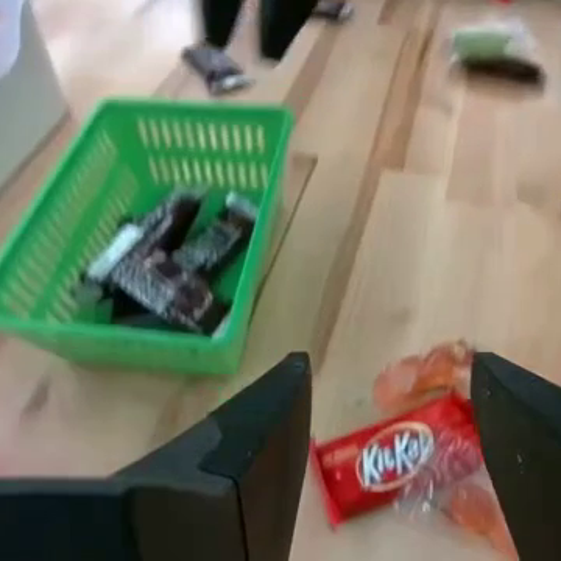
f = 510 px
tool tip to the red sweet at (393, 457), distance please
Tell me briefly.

The fingertips are 11.4 centimeters from the red sweet at (393, 457).

